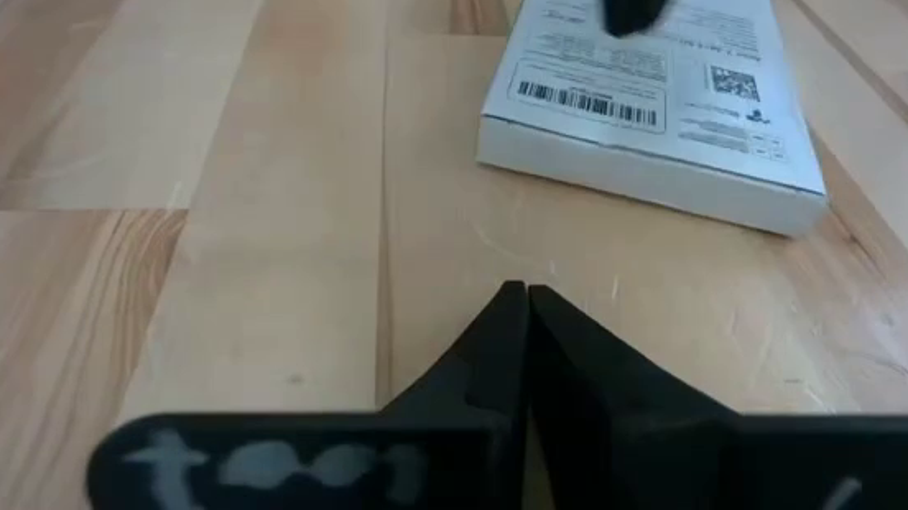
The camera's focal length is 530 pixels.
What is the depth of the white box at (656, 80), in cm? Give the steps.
Actual size ~ 8.1 cm
Edges: (507, 45), (803, 116)
Size in the image = sqrt((803 - 507)**2 + (116 - 45)**2) = 304 px
Depth = focal length * actual size / size in the image = 530 * 8.1 / 304 = 14.1 cm
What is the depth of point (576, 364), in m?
0.072
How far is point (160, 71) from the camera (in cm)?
15.5
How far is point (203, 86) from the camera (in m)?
0.151
